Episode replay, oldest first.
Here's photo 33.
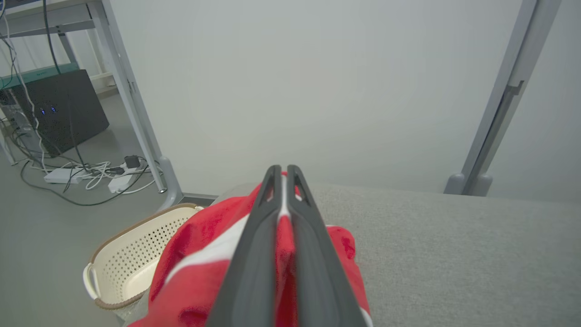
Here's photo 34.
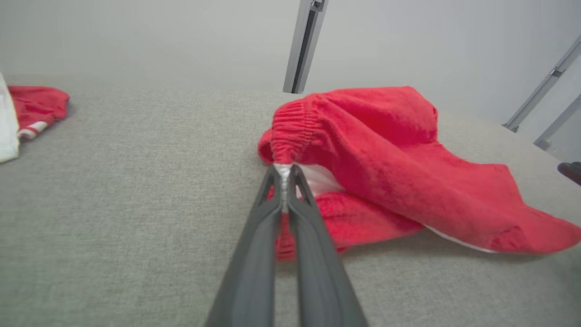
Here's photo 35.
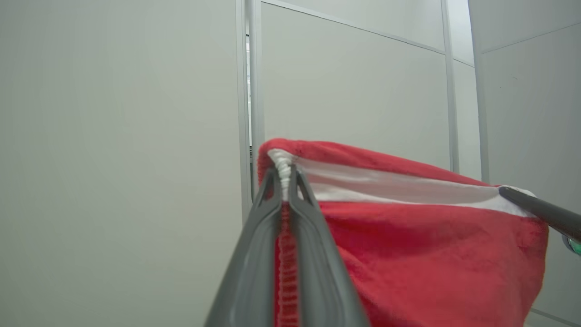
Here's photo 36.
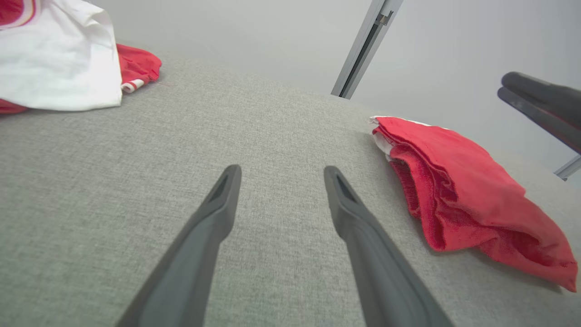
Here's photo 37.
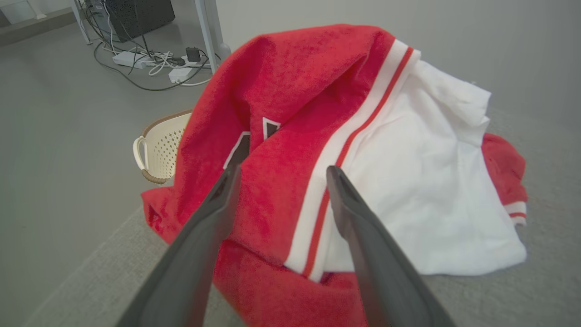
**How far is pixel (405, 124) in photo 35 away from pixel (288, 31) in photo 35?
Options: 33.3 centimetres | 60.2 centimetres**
60.2 centimetres

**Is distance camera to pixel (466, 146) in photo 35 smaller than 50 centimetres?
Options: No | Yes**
No

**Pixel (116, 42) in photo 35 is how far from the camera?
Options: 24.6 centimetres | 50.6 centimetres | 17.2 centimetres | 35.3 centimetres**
50.6 centimetres

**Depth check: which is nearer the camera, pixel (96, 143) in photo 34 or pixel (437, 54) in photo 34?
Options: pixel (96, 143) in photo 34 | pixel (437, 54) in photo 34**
pixel (96, 143) in photo 34

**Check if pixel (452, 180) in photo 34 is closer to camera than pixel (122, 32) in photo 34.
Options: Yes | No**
Yes

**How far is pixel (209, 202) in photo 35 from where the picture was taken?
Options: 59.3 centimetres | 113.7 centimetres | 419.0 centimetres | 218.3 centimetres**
59.3 centimetres

